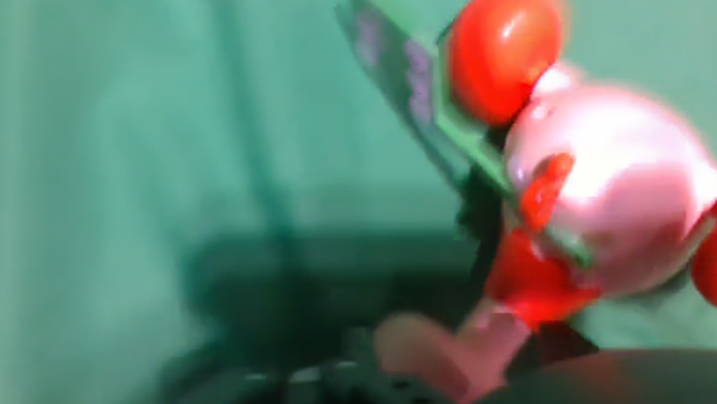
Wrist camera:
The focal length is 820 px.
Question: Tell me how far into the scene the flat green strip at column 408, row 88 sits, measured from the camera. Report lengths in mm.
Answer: 261

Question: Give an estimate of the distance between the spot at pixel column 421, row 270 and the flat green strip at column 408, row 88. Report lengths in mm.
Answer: 64

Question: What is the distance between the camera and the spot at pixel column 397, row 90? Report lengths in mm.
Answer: 267

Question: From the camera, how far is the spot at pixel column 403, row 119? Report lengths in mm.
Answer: 277

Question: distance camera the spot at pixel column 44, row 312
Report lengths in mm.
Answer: 266

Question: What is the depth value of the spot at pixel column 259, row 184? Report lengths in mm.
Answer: 273

